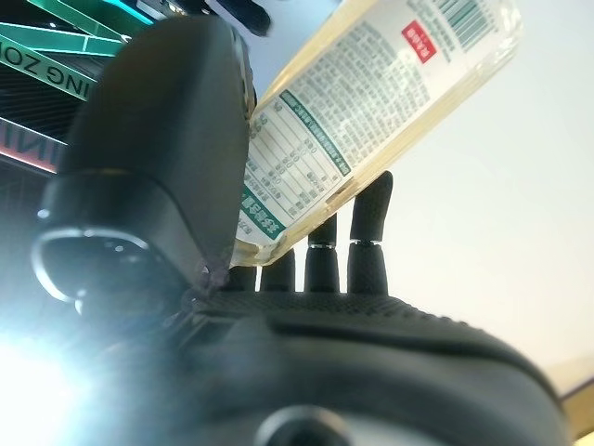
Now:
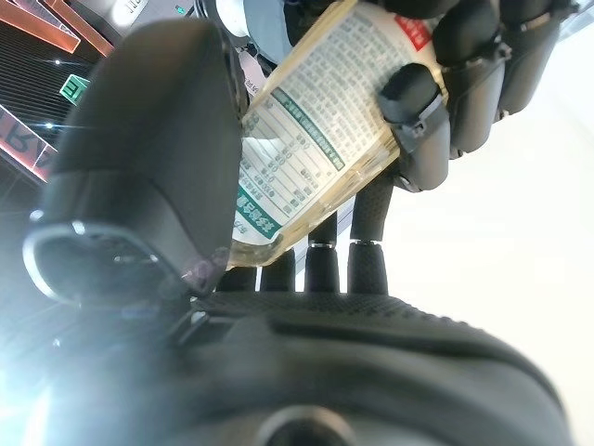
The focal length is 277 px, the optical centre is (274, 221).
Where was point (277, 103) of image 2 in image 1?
moved
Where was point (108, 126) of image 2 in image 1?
on the gripper
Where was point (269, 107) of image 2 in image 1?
moved
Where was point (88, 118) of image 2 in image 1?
on the gripper
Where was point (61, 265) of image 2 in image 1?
on the gripper
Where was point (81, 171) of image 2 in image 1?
on the gripper
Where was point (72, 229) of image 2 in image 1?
on the gripper
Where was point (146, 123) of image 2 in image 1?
on the gripper
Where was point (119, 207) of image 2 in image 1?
on the gripper
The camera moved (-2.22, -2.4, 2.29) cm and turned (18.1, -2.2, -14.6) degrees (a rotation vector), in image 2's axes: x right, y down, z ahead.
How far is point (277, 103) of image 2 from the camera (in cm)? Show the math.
In image 1: it moved, so can't triangulate
Depth ~ 8.4 cm
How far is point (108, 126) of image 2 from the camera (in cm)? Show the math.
In image 1: it moves with the camera, so can't triangulate
Depth ~ 4.9 cm
